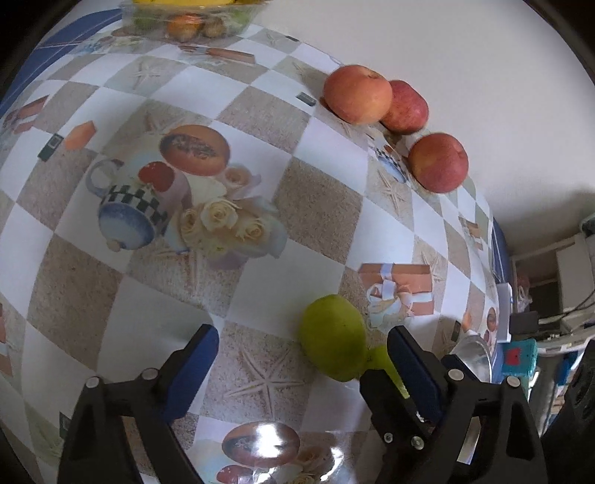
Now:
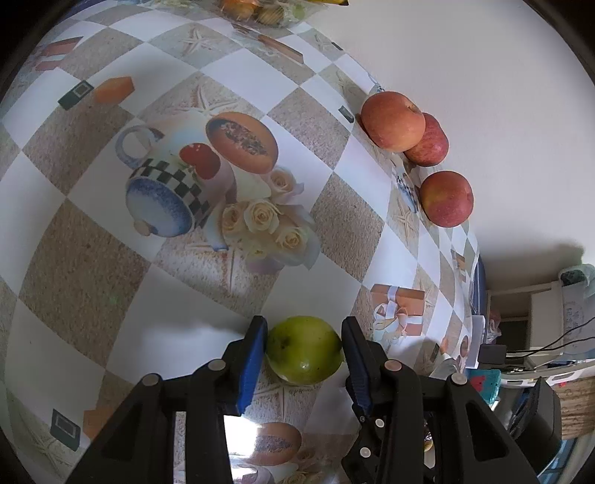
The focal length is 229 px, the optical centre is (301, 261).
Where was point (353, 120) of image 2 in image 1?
[316, 103]
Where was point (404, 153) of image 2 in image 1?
[382, 124]
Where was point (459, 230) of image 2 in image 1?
[464, 194]
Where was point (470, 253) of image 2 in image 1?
[482, 218]
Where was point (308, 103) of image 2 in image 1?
[259, 98]
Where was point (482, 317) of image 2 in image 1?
[508, 285]
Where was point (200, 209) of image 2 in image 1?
[160, 219]
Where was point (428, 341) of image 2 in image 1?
[445, 320]
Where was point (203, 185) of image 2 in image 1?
[161, 198]
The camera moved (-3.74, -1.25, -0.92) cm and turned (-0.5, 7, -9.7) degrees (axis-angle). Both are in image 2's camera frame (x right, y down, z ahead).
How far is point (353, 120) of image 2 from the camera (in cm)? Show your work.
Match in image 1: (316, 103)
Lens distortion: too large to triangulate
Depth ~ 20.7 cm
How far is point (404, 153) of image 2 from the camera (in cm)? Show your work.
Match in image 1: (382, 124)
Lens distortion: too large to triangulate
Depth ~ 27.2 cm
